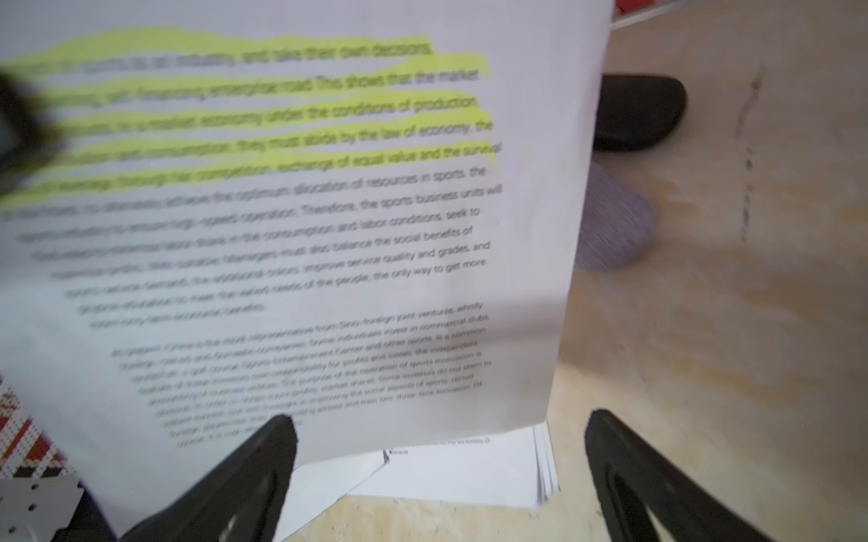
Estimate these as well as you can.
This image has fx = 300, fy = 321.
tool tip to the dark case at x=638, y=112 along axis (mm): 223
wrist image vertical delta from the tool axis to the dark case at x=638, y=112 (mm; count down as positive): -82
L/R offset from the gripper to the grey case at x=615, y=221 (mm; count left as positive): -130
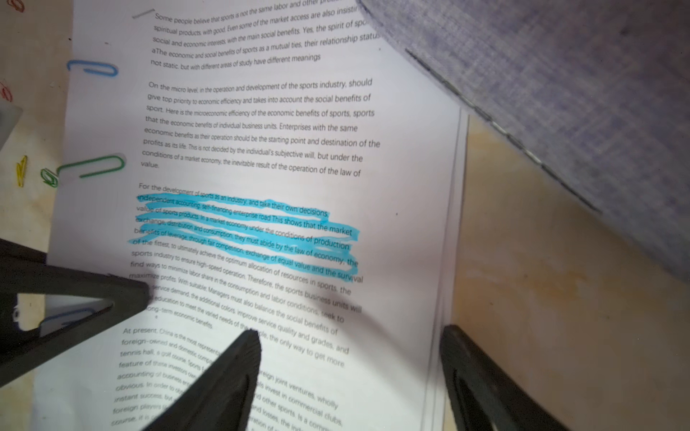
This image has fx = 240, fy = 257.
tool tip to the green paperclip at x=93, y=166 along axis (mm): 102
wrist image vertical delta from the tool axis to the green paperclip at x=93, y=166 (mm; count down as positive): -39
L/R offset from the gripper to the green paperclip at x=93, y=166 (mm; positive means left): 181
